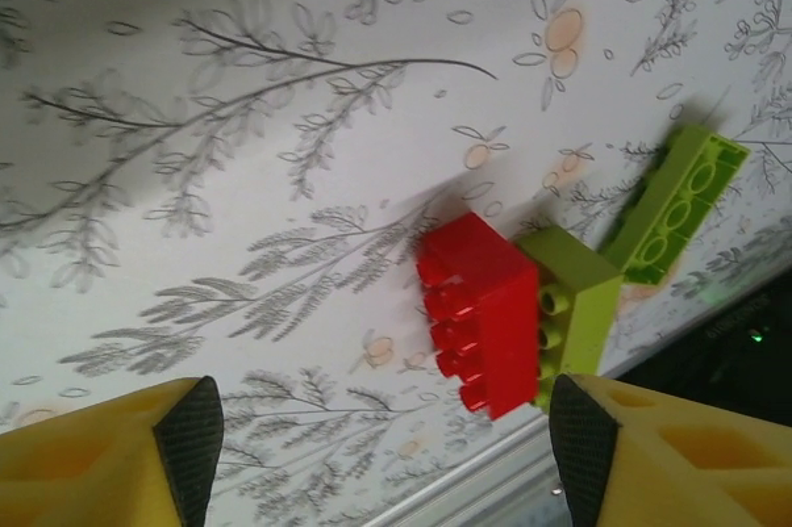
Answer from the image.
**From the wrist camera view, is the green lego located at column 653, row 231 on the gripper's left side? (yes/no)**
No.

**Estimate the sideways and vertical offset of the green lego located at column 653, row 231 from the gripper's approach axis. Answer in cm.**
Right: 11 cm, then down: 2 cm.

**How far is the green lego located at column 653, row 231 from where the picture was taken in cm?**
20 cm.

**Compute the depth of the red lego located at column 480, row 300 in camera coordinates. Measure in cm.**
14 cm.

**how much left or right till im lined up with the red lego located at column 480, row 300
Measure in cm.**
Right: 3 cm.

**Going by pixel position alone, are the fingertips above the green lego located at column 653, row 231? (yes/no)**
No.

